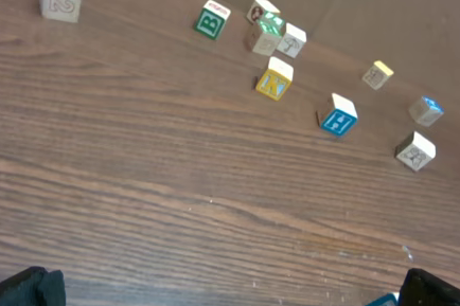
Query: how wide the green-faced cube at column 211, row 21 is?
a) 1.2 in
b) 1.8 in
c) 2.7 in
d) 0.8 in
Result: a
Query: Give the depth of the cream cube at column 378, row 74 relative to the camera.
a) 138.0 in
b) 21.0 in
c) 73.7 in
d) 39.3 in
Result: b
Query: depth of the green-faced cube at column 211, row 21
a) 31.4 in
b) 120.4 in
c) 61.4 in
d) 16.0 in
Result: d
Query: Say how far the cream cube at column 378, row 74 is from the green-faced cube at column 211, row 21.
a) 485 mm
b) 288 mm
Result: b
